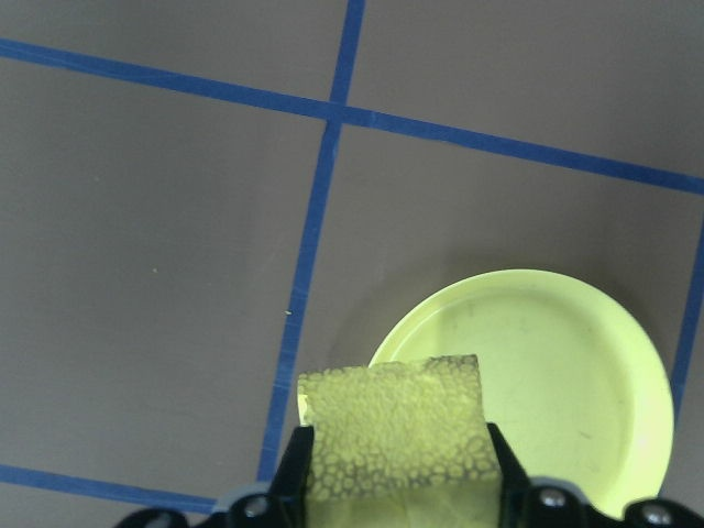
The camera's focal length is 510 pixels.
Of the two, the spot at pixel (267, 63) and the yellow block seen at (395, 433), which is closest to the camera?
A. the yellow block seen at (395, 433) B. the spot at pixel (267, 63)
A. the yellow block seen at (395, 433)

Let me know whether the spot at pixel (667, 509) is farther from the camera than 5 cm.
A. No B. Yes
B. Yes

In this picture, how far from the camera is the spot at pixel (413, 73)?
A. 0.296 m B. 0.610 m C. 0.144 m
A. 0.296 m

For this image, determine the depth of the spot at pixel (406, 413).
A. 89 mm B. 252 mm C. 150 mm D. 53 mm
C. 150 mm

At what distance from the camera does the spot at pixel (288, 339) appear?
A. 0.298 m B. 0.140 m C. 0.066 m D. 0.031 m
A. 0.298 m

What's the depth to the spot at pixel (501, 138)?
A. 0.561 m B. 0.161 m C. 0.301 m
C. 0.301 m

